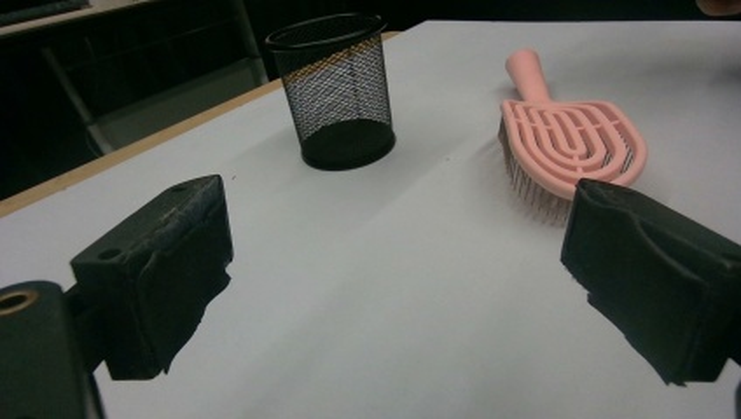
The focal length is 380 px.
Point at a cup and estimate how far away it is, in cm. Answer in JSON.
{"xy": [338, 89], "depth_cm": 26.9}
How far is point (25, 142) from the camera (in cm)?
130.9
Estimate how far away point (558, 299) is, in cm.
18.1
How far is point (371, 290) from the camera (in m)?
0.203
